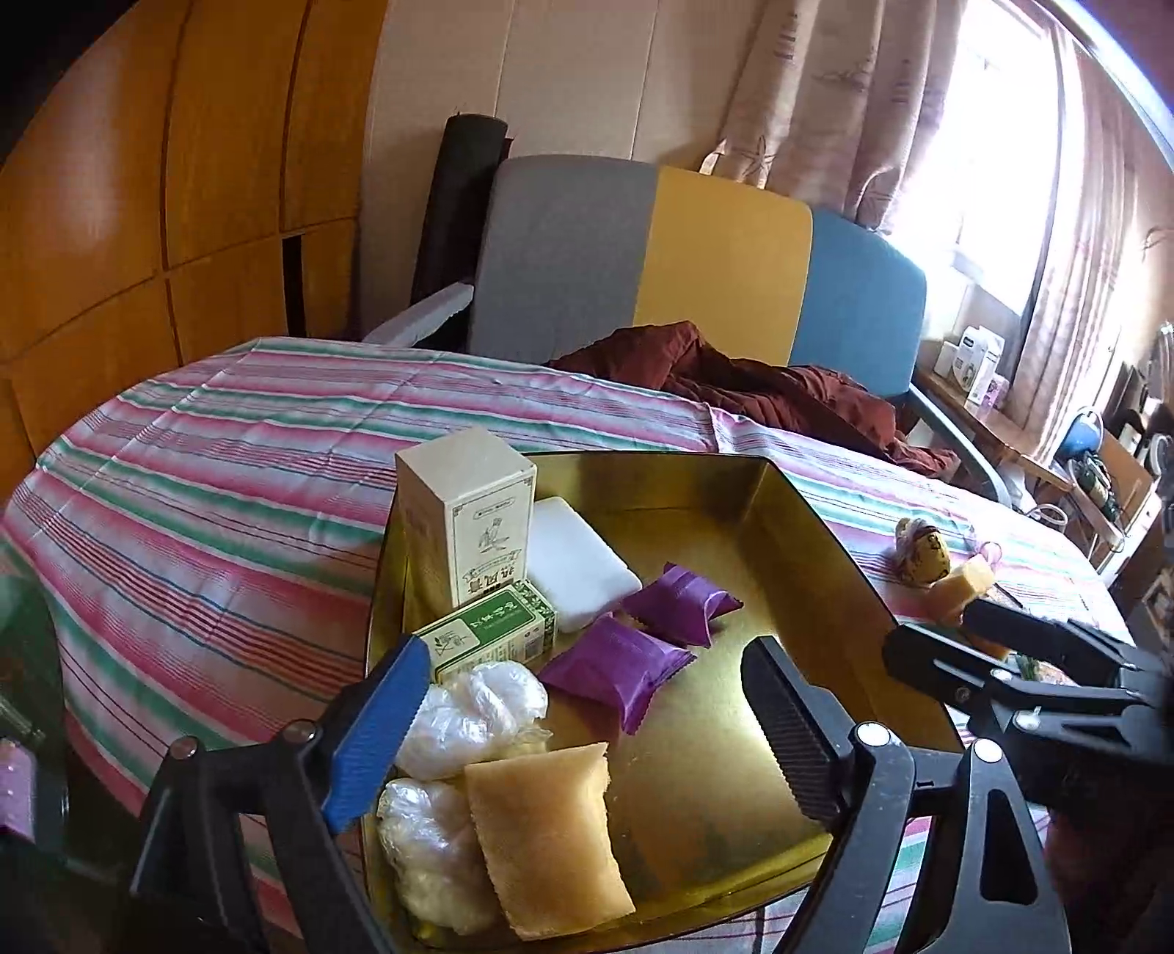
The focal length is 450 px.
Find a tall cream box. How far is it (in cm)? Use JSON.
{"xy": [462, 488], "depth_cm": 19.2}
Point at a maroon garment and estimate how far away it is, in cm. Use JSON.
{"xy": [825, 405], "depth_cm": 58.7}
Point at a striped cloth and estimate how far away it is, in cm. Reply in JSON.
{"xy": [197, 531], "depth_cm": 26.4}
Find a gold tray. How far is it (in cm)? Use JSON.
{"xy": [711, 836], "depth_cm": 16.9}
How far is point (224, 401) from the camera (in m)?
0.422
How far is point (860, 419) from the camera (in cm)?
60.2
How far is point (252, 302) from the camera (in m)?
0.750
